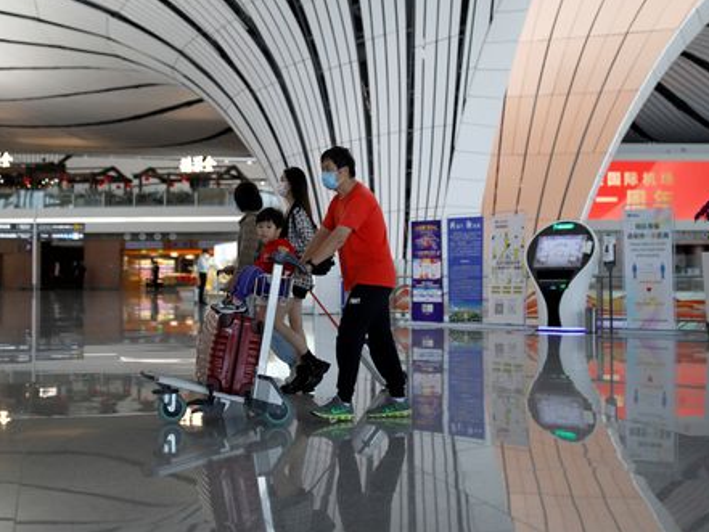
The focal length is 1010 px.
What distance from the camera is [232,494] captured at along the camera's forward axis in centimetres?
356

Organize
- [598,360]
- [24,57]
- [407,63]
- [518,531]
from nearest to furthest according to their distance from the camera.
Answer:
1. [518,531]
2. [598,360]
3. [407,63]
4. [24,57]

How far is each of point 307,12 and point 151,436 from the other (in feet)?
51.4

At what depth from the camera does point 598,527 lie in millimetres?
3044

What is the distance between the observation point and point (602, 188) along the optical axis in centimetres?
3812

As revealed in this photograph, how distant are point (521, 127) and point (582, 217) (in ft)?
7.50

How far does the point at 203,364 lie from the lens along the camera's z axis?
5.71m

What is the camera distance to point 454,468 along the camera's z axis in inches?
159

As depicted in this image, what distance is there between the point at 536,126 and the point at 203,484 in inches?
736

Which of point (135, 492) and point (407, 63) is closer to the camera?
point (135, 492)

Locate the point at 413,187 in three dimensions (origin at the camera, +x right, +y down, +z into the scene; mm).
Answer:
(1218, -1622, 20834)

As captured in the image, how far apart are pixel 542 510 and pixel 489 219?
1321cm

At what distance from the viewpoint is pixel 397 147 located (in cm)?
2058

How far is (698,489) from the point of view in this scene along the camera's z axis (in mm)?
3611

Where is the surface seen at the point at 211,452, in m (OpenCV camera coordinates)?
(-0.63, 0.82, 4.50)

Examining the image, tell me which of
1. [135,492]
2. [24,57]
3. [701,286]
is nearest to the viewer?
[135,492]

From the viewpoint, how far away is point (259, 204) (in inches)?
248

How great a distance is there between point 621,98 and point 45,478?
62.3ft

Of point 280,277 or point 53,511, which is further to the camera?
point 280,277

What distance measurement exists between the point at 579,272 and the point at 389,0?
681cm

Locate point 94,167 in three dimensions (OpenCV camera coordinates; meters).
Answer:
(-15.82, -5.96, 61.10)

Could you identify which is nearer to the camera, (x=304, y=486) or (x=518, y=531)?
(x=518, y=531)

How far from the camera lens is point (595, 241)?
14.9 metres
